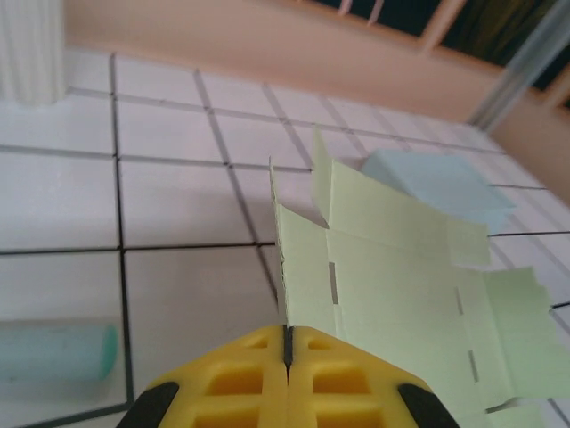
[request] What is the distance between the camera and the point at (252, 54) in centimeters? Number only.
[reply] 51.2
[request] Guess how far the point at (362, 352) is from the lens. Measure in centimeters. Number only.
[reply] 7.6
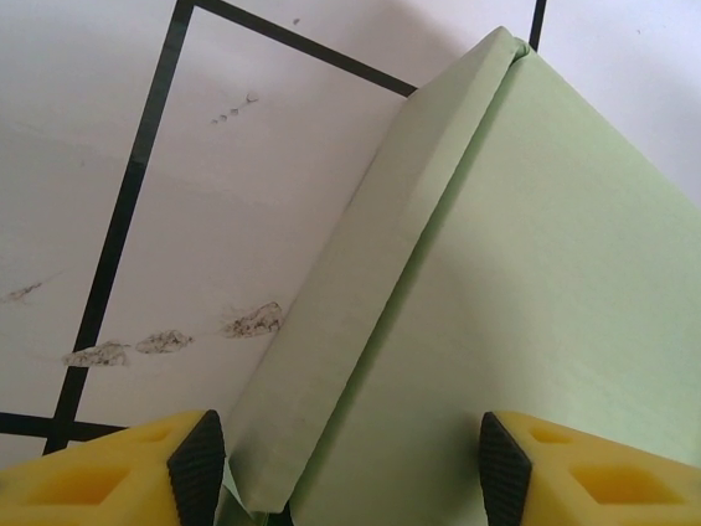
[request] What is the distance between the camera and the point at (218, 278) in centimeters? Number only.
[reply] 11.4
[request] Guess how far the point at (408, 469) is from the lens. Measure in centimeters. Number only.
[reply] 9.2
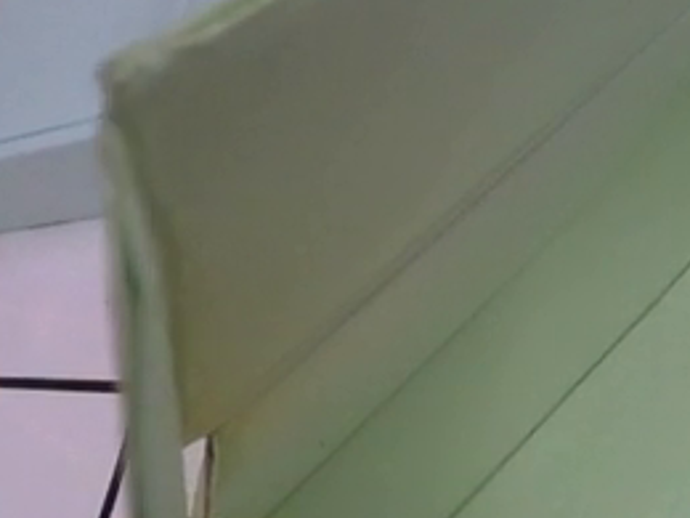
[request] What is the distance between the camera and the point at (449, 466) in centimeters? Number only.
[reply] 22.3
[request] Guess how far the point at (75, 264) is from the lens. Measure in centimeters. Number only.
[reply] 34.0
